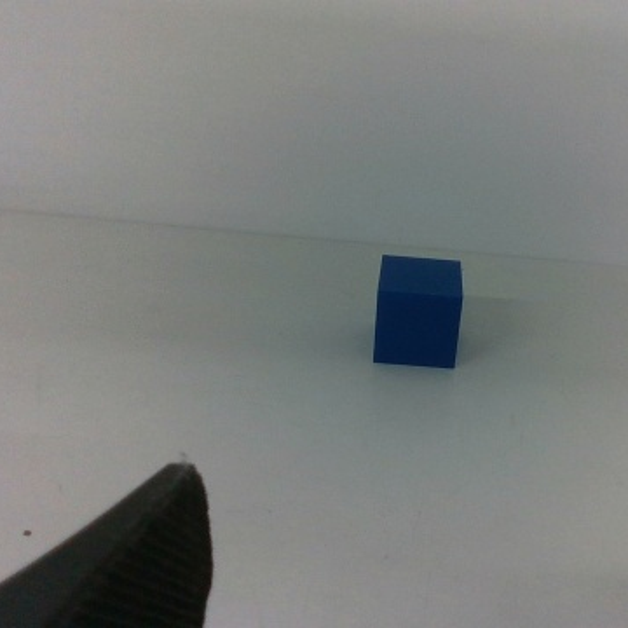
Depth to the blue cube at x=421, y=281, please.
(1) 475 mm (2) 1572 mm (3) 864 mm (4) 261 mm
(1)
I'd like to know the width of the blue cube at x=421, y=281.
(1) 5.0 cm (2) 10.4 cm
(1)
